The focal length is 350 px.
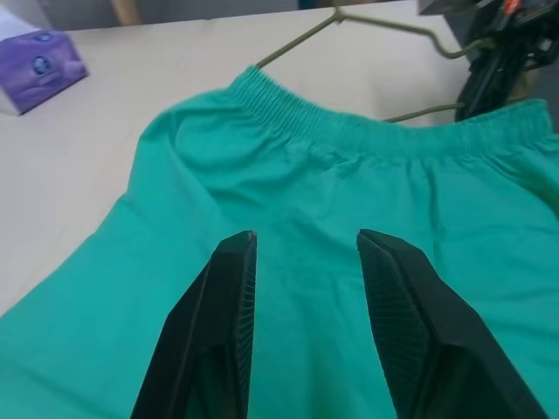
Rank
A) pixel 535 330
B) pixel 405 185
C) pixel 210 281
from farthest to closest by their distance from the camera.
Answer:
pixel 405 185
pixel 535 330
pixel 210 281

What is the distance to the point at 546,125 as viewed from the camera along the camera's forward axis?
0.786 feet

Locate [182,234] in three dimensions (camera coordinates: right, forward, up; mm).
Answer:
(-67, 238, -16)

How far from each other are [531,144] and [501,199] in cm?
5.6

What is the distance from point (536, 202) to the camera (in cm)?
21.7

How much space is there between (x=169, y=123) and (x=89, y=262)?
121mm

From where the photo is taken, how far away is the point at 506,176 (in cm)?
23.4

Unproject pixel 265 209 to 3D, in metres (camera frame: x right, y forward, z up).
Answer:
(-0.011, 0.242, 0.001)

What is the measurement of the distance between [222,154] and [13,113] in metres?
0.371

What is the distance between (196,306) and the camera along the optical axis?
0.223ft

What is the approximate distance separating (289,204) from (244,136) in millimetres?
72

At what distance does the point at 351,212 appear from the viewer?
9.00 inches

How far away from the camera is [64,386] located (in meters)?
0.183

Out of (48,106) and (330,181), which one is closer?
(330,181)

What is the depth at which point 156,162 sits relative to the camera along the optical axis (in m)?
0.275

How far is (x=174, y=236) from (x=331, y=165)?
4.88 inches

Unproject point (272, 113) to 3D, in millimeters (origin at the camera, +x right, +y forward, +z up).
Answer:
(-6, 274, 77)

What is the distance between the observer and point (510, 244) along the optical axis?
0.646 ft

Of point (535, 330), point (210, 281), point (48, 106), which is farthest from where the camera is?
point (48, 106)

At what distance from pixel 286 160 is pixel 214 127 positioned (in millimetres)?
66

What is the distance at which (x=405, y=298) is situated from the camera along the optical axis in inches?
2.65

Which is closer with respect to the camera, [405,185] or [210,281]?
[210,281]

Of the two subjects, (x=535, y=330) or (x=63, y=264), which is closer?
(x=535, y=330)
